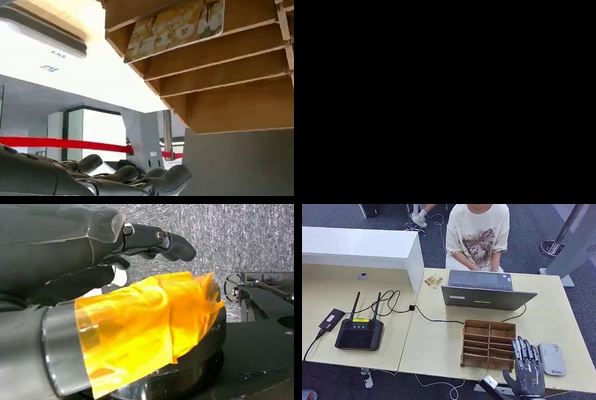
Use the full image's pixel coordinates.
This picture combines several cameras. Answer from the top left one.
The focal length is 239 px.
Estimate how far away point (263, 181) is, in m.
0.275
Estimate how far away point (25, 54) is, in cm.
31.0
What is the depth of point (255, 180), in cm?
28.1
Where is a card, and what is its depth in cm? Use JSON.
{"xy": [178, 23], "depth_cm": 12.4}
